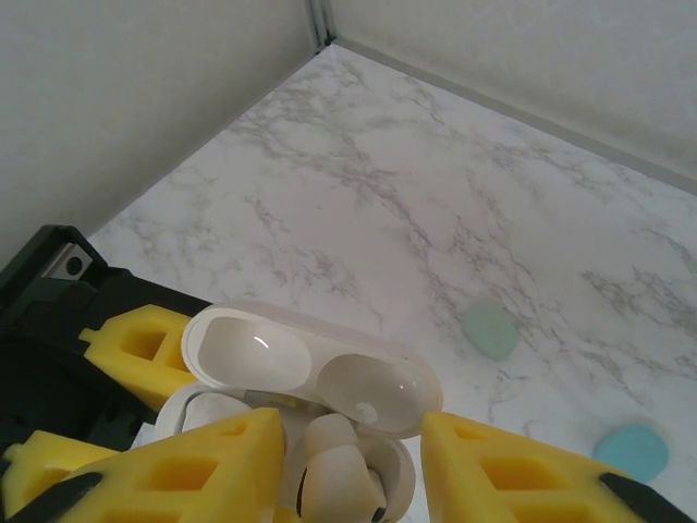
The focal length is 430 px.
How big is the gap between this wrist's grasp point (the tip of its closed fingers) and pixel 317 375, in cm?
1.4

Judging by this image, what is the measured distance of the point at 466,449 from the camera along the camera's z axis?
0.233 feet

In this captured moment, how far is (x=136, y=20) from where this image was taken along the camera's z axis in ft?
1.860

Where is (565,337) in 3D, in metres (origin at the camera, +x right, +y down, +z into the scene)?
(0.223, 0.074, 0.438)

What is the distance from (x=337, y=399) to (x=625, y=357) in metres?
0.427

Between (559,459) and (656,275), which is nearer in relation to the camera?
(559,459)

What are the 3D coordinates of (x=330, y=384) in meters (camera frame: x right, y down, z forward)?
(-0.004, 0.027, 0.098)

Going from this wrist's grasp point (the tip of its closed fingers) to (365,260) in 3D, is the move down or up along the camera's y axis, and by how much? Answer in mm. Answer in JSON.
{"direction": "up", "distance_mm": 40}

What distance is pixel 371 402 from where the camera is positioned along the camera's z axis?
9.8cm

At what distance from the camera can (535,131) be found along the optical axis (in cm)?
58.6

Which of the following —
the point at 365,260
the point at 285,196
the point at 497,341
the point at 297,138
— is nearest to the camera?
the point at 497,341

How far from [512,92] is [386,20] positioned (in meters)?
0.239

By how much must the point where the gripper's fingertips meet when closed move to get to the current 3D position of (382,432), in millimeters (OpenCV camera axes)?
(7, 3, 5)

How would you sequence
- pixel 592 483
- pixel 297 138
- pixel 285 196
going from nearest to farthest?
pixel 592 483, pixel 285 196, pixel 297 138

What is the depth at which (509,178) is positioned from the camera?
0.552 meters

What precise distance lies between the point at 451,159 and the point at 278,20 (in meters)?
0.409

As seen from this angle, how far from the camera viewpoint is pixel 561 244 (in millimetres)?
493

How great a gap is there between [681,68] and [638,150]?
0.115 metres

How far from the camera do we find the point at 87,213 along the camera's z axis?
0.660 metres

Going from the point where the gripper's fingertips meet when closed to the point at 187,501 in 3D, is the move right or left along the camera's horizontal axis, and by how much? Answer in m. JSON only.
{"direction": "left", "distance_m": 0.022}

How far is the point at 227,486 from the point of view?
2.39 inches

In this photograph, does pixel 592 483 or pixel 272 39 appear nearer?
pixel 592 483

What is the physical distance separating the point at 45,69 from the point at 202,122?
0.794 feet

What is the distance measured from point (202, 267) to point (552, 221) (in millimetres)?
439

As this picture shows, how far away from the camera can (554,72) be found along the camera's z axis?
0.552 metres

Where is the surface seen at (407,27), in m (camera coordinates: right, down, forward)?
(0.093, -0.372, 0.669)

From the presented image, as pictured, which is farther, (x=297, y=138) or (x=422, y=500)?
(x=297, y=138)
